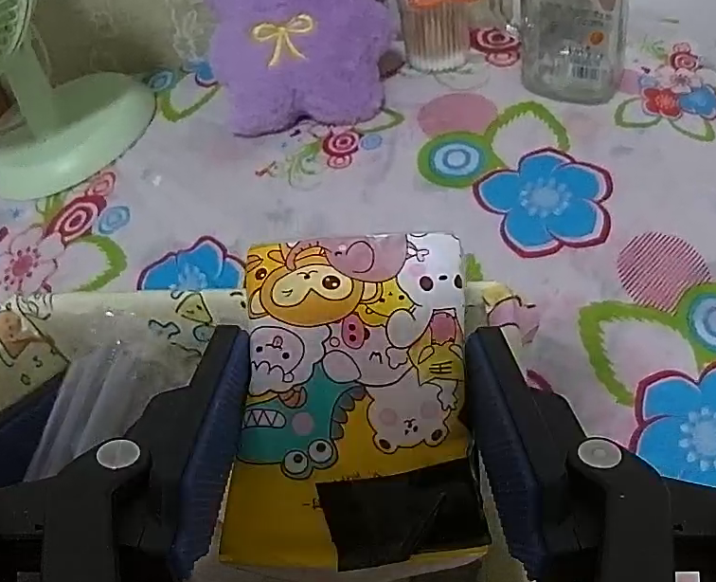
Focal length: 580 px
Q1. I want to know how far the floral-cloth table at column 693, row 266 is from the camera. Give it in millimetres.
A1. 276

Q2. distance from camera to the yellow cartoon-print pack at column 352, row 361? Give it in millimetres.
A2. 118

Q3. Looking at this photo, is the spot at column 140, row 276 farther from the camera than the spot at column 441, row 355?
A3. Yes

